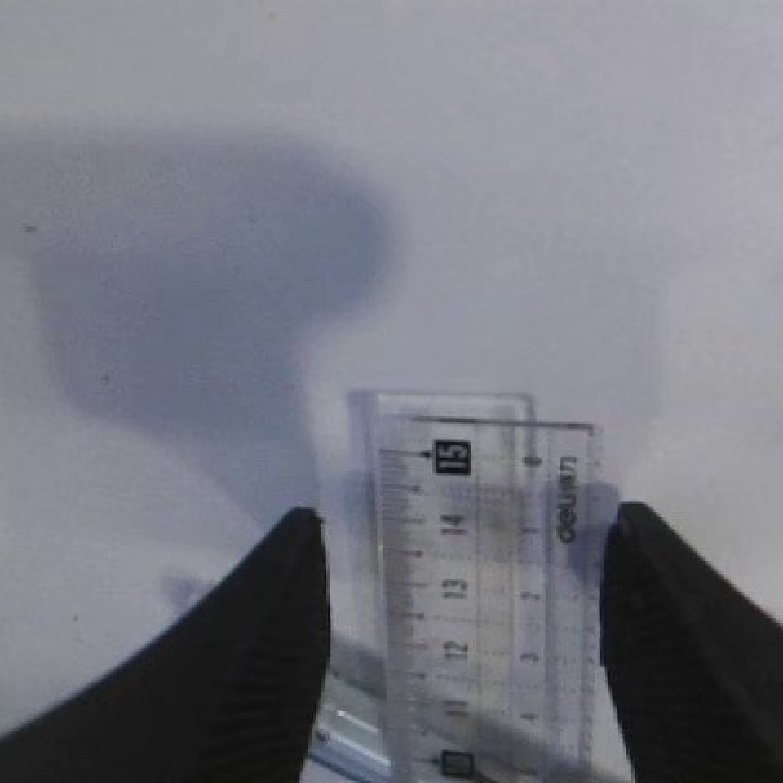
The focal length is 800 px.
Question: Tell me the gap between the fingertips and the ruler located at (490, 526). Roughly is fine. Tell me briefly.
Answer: Approximately 7 mm.

